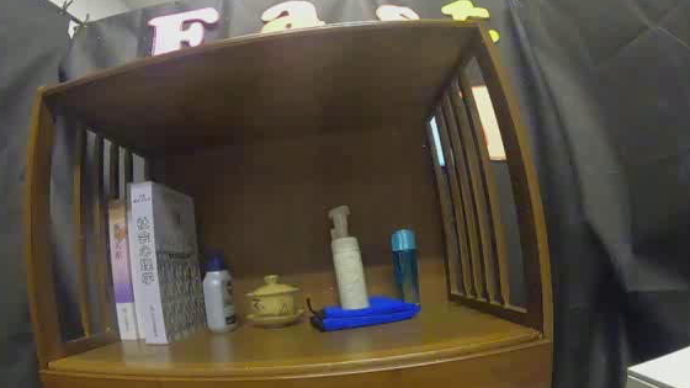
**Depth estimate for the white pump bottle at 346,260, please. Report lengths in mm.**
608 millimeters

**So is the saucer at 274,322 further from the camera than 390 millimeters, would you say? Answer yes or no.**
yes

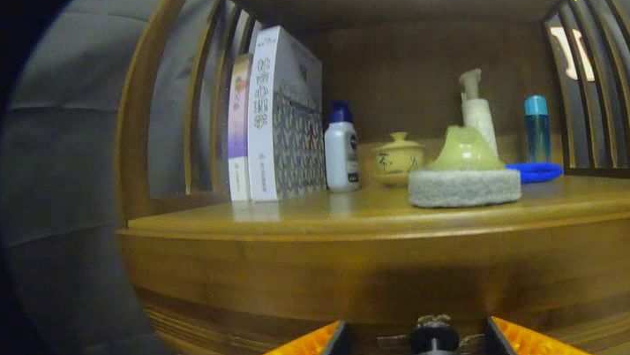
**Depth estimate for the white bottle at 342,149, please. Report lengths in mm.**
472 millimeters

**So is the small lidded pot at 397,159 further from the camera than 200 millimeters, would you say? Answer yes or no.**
yes

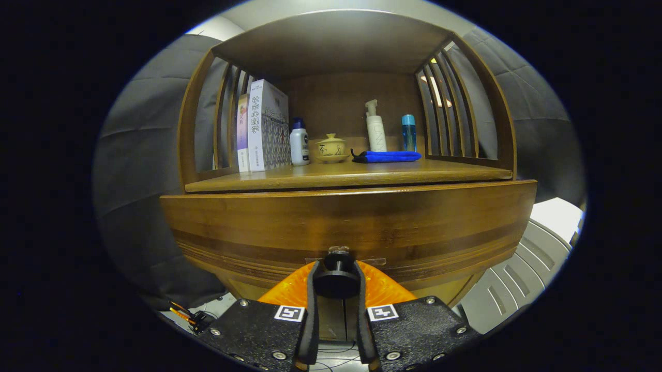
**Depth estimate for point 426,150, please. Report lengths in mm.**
471 millimeters

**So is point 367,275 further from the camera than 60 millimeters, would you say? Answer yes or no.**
yes

